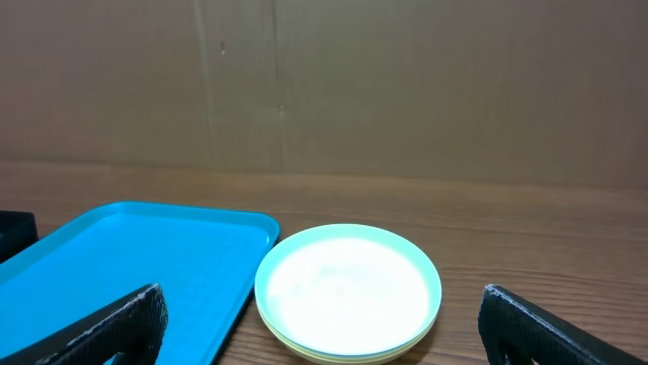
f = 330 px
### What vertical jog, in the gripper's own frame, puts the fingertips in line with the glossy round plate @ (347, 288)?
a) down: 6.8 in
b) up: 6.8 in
a

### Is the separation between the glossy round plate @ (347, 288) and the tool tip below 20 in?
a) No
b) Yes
b

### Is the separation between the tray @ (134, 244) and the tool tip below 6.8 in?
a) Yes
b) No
b

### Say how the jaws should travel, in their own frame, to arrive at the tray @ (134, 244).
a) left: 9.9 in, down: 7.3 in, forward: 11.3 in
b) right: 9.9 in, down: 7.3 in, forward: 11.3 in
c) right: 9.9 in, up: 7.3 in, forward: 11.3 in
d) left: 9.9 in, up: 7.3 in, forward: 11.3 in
a

